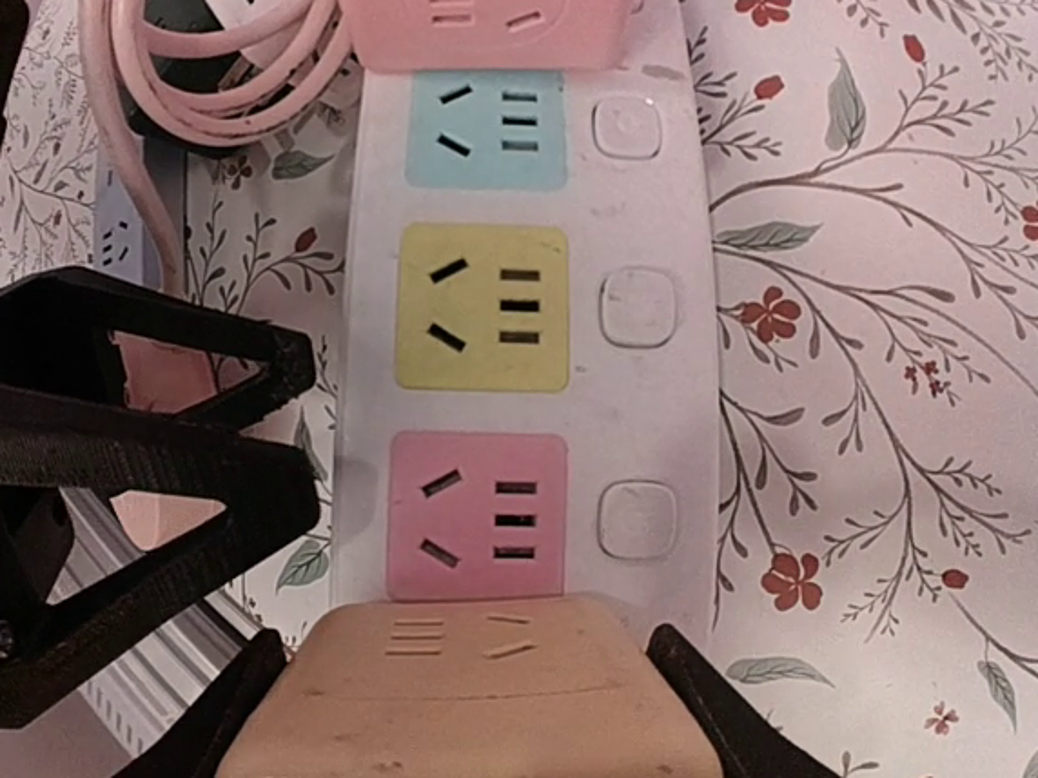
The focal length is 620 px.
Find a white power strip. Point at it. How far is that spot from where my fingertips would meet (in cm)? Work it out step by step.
Where the fingertips would meet: at (466, 662), depth ≈ 9.3 cm
White power strip: at (527, 441), depth ≈ 11.6 cm
Forward = object depth - fingertip depth = 11.6 - 9.3 = 2.3 cm
Right of the fingertips ≈ 1.2 cm
Down from the fingertips ≈ -3.4 cm
Total distance = sqrt(forward^2 + right^2 + down^2) = sqrt(2.3^2 + 1.2^2 + (-3.4)^2) = 4.3 cm
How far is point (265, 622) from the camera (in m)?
0.229
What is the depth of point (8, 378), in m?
0.120
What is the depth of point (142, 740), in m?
0.272
